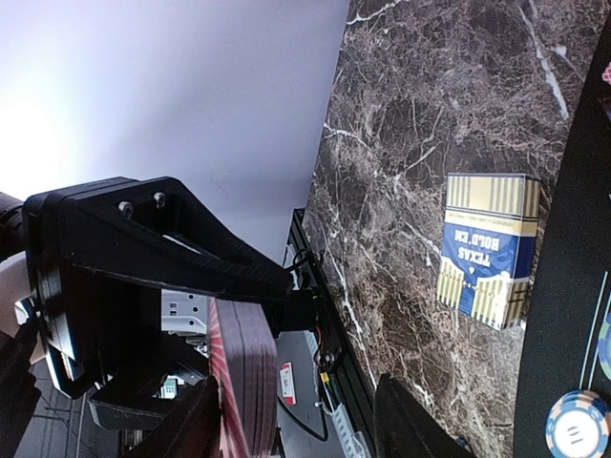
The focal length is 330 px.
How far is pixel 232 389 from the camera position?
0.079m

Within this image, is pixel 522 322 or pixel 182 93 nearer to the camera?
pixel 522 322

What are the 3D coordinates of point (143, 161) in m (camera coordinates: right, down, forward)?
(-0.260, -0.115, 0.507)

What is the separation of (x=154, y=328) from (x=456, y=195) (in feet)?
0.668

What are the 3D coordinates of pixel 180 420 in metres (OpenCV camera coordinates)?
(-0.028, 0.046, 0.066)

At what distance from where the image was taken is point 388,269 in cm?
31.7

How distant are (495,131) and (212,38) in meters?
0.413

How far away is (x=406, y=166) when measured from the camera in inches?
11.34

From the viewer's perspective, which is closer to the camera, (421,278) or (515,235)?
(515,235)

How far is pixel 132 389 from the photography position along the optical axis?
124 mm

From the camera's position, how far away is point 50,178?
1.552 feet

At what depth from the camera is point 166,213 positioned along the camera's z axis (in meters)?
0.129

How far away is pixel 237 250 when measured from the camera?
12.0 centimetres

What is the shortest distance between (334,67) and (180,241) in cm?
44.9

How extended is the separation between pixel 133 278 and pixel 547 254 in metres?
0.198

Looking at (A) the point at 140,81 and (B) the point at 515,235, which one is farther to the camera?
(A) the point at 140,81

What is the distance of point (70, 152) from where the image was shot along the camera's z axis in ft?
1.506
